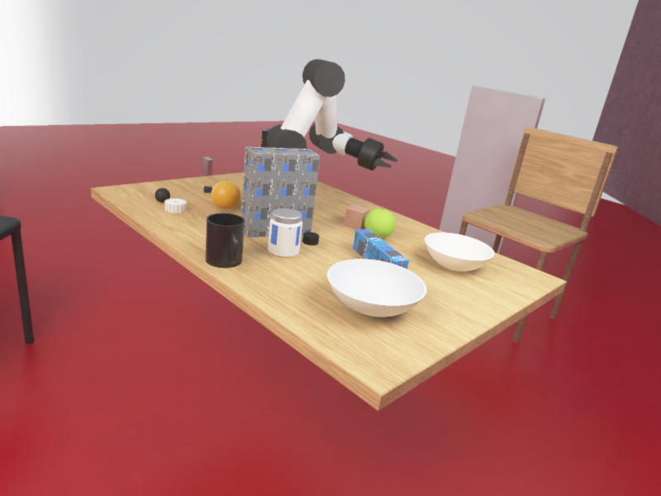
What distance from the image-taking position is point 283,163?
112.8 cm

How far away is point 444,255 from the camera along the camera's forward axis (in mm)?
1098

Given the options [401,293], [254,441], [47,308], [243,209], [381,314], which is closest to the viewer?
[381,314]

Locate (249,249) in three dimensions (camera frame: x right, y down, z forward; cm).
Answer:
(-18.0, 0.3, 110.8)

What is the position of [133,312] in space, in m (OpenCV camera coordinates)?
(-0.797, 0.262, 2.003)

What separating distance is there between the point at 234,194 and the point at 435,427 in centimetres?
98.9

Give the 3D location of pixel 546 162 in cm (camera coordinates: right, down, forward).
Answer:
(101.5, -40.2, 232.5)

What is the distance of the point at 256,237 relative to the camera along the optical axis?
3.852 feet

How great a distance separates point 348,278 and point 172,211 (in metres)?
0.533

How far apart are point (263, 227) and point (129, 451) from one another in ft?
2.475

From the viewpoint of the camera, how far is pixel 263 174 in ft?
3.671

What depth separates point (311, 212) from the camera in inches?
47.65

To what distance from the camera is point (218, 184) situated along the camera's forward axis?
1301 mm

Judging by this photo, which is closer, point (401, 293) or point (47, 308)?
point (401, 293)

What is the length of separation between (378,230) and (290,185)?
0.248 m

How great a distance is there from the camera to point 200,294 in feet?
7.233

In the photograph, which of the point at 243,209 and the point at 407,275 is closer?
the point at 407,275

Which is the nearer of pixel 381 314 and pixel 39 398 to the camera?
pixel 381 314

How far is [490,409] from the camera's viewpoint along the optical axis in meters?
1.731

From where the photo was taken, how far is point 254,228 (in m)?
1.165

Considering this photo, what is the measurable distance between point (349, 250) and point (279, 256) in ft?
0.595

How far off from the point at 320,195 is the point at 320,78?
436 mm

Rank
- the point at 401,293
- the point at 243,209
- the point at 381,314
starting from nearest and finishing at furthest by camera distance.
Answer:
the point at 381,314 < the point at 401,293 < the point at 243,209
